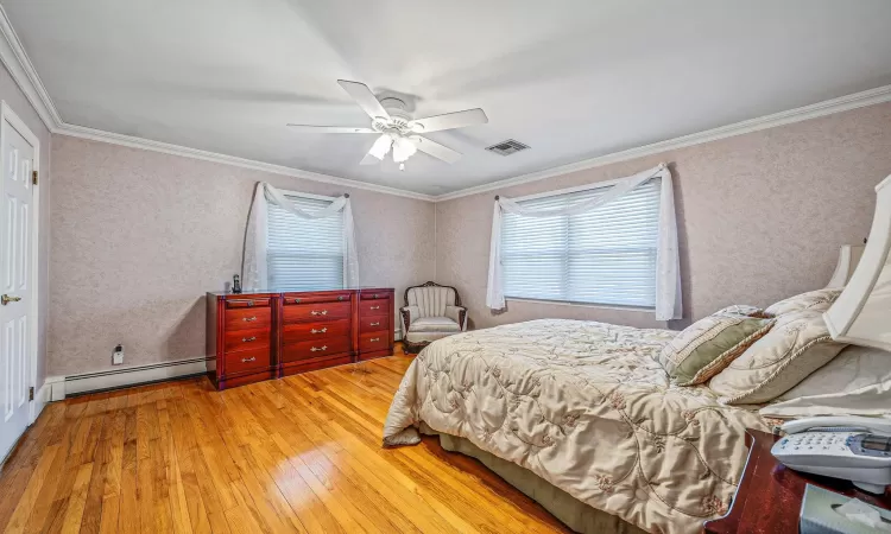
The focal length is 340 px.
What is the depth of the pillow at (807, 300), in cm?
164.2
